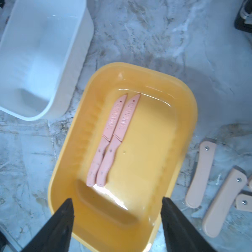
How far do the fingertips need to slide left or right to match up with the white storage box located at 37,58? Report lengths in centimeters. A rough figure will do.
left by 19 cm

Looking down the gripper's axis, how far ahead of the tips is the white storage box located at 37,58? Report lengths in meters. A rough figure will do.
approx. 0.30 m

